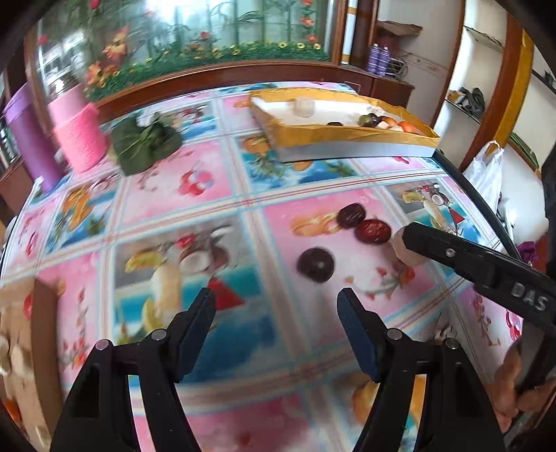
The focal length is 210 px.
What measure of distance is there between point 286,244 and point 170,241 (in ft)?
0.331

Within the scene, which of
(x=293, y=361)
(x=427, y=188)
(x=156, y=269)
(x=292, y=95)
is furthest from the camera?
(x=292, y=95)

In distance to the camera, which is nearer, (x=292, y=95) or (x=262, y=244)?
(x=262, y=244)

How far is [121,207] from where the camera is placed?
0.192 metres

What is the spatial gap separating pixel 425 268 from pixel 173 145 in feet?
1.106

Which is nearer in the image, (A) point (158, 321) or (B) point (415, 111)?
(A) point (158, 321)

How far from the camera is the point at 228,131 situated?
0.942ft

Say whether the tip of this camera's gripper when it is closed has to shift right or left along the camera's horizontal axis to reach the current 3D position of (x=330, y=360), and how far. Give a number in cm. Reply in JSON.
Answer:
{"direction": "right", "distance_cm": 3.6}

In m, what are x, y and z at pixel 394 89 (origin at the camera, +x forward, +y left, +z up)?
(1.030, -0.791, 0.973)

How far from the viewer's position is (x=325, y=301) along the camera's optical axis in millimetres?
146

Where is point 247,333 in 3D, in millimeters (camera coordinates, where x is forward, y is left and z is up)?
(130, 19, -66)

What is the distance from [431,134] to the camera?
276 mm

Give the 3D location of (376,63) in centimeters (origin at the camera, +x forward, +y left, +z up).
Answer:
(92.0, -63.4, 108.1)

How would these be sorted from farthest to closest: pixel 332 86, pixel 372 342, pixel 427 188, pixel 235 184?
pixel 332 86
pixel 427 188
pixel 235 184
pixel 372 342

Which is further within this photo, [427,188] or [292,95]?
[292,95]

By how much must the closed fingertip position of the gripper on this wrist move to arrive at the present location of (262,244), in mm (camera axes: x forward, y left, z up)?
(41, 11, 27)

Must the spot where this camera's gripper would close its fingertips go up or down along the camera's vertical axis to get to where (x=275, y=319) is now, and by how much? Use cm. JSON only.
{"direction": "down", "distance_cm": 2.3}

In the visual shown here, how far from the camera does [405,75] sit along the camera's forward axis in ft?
3.407

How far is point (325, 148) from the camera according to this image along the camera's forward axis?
231 millimetres

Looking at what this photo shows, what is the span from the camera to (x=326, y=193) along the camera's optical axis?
212mm

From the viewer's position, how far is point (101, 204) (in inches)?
7.65

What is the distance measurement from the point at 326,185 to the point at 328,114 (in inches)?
8.30

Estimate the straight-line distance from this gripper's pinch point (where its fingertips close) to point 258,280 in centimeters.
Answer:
2.6

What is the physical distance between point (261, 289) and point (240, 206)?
8.3 cm

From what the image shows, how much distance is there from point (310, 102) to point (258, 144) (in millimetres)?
143

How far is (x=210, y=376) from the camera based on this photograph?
4.36 inches

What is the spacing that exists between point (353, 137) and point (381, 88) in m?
1.273
